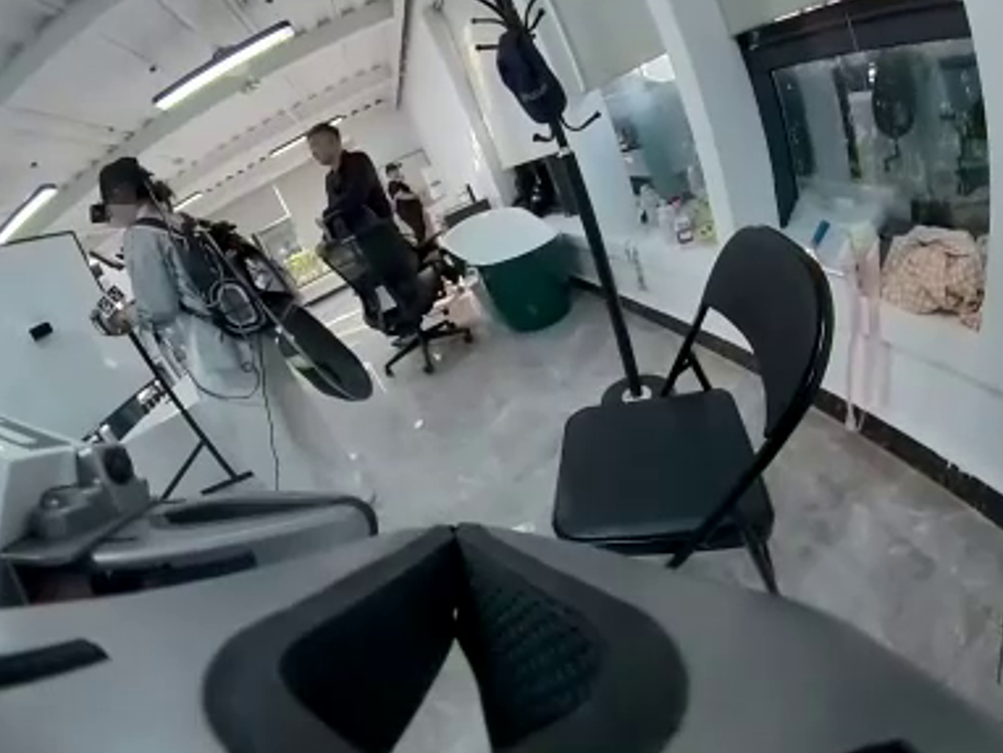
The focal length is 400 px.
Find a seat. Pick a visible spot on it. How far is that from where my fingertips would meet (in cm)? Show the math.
Where the fingertips would meet: pixel (426, 520), depth ~ 10.7 cm
Seat: pixel (376, 261), depth ~ 243.5 cm
Ahead = object depth - fingertip depth = 243.5 - 10.7 = 232.8 cm
Right of the fingertips ~ -45.9 cm
Down from the fingertips ~ -50.8 cm
Distance = sqrt(ahead**2 + right**2 + down**2) = sqrt(232.8**2 + (-45.9)**2 + (-50.8)**2) = 242.7 cm
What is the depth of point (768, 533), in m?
0.51
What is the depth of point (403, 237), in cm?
247.9
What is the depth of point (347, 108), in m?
4.64
